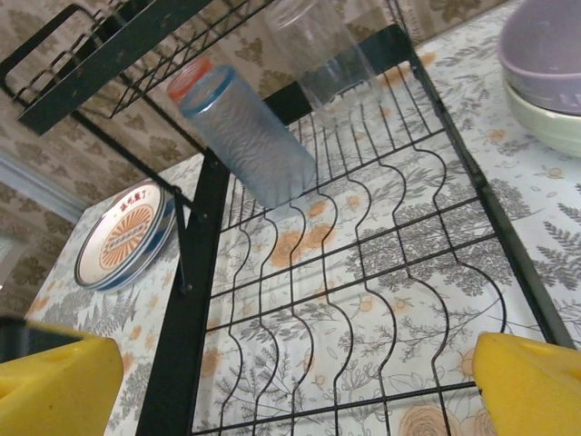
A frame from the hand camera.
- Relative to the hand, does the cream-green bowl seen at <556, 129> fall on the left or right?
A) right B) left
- A) right
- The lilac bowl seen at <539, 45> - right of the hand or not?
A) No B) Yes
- B) Yes
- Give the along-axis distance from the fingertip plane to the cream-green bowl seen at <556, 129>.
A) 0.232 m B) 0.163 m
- B) 0.163 m
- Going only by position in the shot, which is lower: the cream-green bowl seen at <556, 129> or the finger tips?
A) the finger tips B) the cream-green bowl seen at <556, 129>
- A) the finger tips
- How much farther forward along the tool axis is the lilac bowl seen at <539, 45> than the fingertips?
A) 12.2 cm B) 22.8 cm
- B) 22.8 cm
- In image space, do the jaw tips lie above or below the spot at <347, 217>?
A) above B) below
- B) below
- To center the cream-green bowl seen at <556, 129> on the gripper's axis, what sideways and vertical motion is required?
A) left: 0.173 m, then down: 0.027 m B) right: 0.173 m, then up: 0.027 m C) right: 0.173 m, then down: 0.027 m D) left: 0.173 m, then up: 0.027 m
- B) right: 0.173 m, then up: 0.027 m
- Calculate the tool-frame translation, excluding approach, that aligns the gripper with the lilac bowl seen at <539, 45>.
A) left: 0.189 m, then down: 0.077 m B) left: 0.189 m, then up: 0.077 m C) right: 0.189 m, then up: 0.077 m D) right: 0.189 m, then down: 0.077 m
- C) right: 0.189 m, then up: 0.077 m
